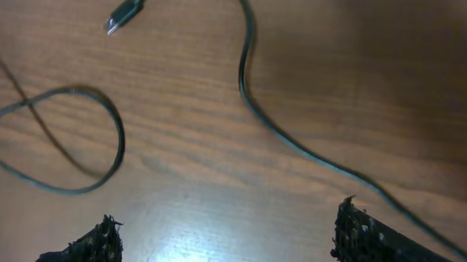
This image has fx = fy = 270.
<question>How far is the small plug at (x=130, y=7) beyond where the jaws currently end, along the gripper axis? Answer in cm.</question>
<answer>22.0 centimetres.</answer>
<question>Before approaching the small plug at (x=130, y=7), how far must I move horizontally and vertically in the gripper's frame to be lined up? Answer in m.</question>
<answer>Left 0.088 metres, up 0.079 metres.</answer>
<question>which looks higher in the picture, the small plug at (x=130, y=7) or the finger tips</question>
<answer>The small plug at (x=130, y=7).</answer>
